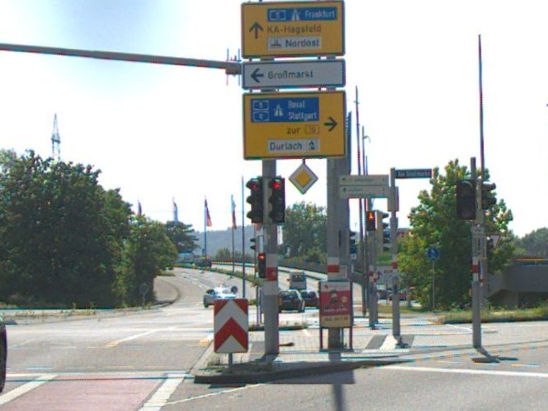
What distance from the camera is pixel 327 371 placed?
21.3m

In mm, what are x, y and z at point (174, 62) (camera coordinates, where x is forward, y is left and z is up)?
(26102, 1866, 2574)

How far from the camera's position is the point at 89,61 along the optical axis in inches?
1029

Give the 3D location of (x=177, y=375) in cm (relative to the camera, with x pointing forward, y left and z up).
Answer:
(2165, 152, -255)

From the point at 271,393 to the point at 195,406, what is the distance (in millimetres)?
1930

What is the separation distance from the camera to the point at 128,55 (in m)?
26.0

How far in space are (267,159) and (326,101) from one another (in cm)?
152

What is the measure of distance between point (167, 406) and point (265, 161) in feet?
32.1

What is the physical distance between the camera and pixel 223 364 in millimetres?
21700

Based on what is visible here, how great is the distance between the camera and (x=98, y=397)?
1795cm

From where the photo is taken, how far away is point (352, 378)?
20318 mm

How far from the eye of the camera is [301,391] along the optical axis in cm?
1834

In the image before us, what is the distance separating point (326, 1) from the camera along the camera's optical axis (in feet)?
90.2

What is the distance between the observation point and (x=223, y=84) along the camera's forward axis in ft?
84.8

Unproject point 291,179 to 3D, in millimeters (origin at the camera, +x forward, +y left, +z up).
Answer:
(25679, -336, 452)
